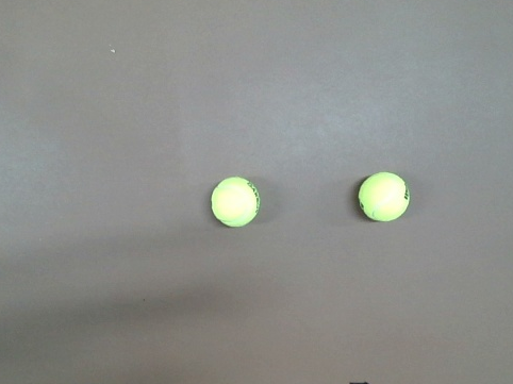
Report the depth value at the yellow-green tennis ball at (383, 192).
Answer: Roughly 21.5 in.
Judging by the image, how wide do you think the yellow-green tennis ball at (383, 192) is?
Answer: I'd say 2.6 in.
